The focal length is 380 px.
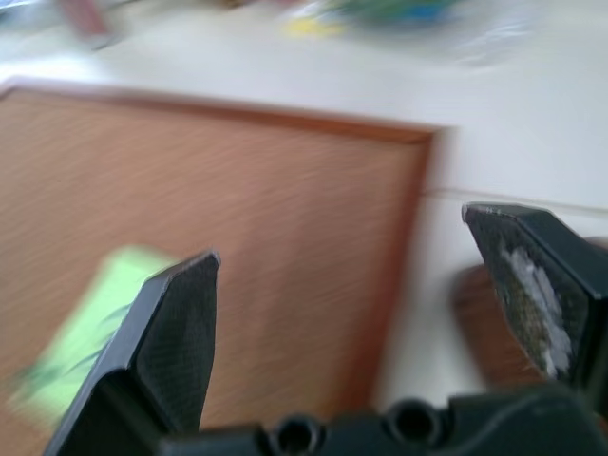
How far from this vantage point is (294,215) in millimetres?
212

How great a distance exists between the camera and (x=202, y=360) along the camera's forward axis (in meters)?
0.084

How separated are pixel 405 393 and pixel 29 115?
0.317 m

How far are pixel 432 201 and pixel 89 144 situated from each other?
0.749 feet

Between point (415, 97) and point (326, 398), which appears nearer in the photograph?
point (326, 398)

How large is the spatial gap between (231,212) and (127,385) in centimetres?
15.9

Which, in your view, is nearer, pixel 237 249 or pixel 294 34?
pixel 237 249

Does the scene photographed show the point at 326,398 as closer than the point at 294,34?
Yes

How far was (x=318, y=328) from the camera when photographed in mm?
175

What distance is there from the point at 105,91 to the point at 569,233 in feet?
1.036

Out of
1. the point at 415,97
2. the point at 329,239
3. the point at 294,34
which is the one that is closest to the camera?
the point at 329,239

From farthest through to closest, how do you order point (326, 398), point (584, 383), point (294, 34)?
point (294, 34) → point (326, 398) → point (584, 383)

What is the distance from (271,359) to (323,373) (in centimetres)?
2.4

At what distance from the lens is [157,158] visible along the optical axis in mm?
243

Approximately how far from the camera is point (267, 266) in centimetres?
19.5

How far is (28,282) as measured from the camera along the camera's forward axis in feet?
0.644

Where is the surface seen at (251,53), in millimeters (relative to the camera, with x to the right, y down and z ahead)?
(-42, -150, 320)

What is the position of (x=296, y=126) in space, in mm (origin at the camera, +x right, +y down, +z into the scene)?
(-2, -69, 253)

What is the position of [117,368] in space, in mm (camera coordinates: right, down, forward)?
(-29, 22, 59)

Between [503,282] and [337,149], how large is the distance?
0.168 m

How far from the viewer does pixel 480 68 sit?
285mm

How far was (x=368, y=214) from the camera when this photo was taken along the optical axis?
0.684 feet

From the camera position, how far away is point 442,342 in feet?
0.559
